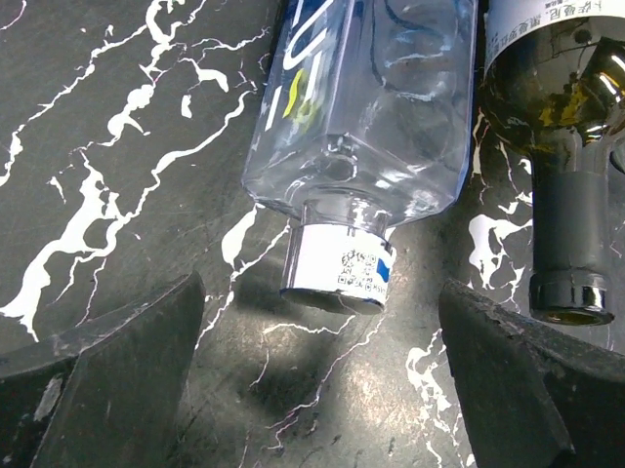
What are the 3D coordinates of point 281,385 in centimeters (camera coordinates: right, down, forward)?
(-1.2, 6.2, 17.2)

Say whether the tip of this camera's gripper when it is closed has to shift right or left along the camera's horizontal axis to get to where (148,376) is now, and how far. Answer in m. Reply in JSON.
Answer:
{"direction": "left", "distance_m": 0.043}

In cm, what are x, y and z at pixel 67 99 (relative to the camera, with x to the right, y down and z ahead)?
(-10.2, -5.6, 17.9)

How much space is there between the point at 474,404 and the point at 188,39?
195 mm

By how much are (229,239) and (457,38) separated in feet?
0.389

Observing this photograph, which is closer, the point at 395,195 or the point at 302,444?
the point at 395,195

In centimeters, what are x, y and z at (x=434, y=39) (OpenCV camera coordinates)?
(4.2, -6.7, 14.4)

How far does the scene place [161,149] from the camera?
0.605ft

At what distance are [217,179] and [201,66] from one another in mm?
58

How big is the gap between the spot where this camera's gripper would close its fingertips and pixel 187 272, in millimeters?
58

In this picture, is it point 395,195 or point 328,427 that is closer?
point 395,195

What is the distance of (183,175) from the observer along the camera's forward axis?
0.184 metres

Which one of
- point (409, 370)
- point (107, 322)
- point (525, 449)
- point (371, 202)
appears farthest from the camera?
point (409, 370)

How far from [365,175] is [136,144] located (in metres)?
0.109

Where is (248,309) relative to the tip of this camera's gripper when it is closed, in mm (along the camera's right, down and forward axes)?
(-29, 12, 28)

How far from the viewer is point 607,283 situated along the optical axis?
0.153 m

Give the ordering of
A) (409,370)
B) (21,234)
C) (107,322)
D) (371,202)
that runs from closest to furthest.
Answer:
(107,322), (371,202), (21,234), (409,370)

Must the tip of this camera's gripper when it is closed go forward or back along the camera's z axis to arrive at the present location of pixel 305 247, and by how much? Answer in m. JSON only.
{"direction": "back", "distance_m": 0.021}

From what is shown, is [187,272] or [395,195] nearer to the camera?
[395,195]

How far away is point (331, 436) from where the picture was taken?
17.2 centimetres

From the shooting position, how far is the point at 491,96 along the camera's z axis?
0.198 m

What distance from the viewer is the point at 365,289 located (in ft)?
0.400

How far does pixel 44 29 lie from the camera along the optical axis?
184 millimetres

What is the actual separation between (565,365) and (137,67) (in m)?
0.197

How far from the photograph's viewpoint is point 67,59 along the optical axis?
18.3cm

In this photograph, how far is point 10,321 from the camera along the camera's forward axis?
5.99 inches
